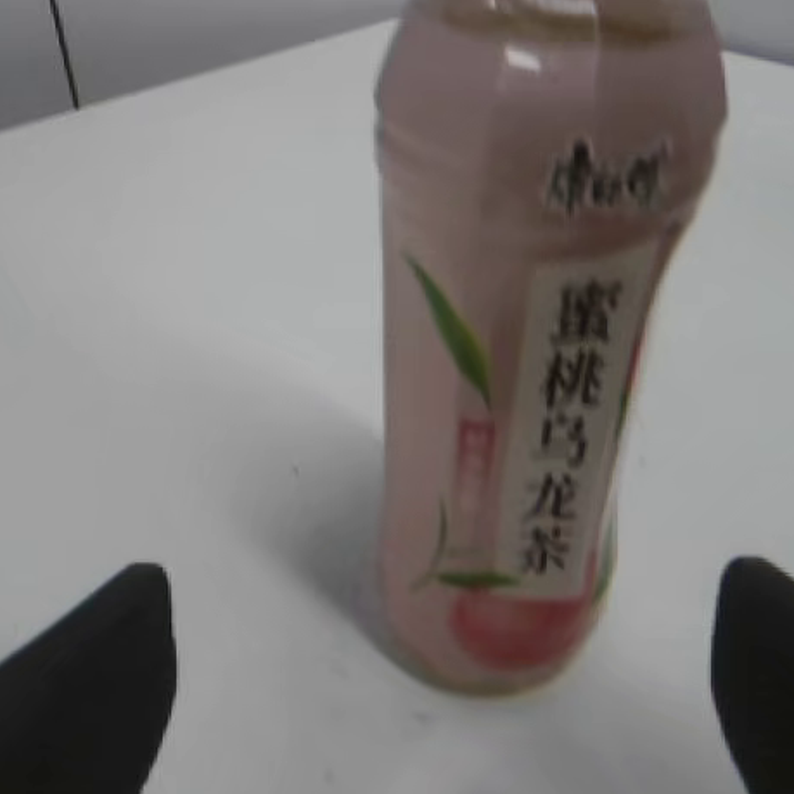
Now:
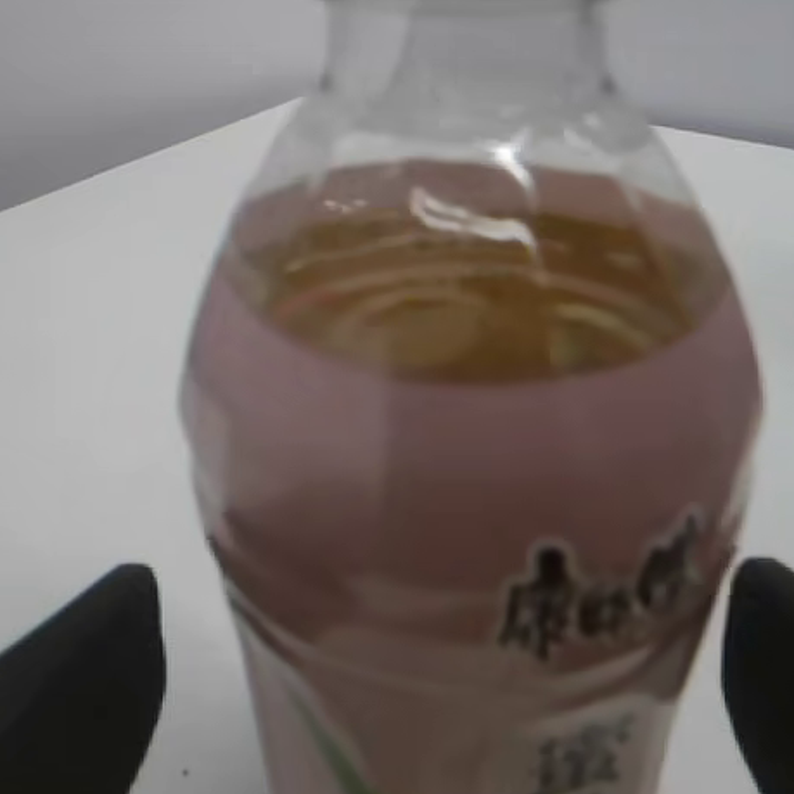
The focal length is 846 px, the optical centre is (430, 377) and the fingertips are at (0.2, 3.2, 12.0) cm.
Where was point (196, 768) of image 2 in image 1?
[304, 467]
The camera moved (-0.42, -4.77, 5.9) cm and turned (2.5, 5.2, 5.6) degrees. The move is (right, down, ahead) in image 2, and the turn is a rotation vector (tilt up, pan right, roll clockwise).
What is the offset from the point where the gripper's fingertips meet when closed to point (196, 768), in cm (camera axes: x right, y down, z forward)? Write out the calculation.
Match in image 1: (304, 467)
Lens distortion: small
Without the rotation = (304, 467) rotated by (-2.5, -5.2, -5.6) degrees = (235, 522)
Shift in y = 522 − 768 = -246 px
Pixels from centre = 522 − 377 = 145 px
Depth = (focal length × move down − pixels from centre × move ahead) ÷ shift = (846 × (-4.77) − 145 × 5.9) ÷ (-246) = (-4035.42 − 855.5) ÷ (-246) = -4890.92 ÷ (-246) = 19.9 cm
Right of the camera = (x − centre x) × depth ÷ focal length = (196 − 430) × 19.9 ÷ 846 = -5.5 cm
Down from the camera = (y − centre y) × depth ÷ focal length = (768 − 377) × 19.9 ÷ 846 = 9.2 cm
Offset = (right, down, depth) − fingertips = (-5.5, 9.2, 19.9) − (0.2, 3.2, 12.0) = (-5.7, 6.0, 7.9) cm
Between the fingers? no
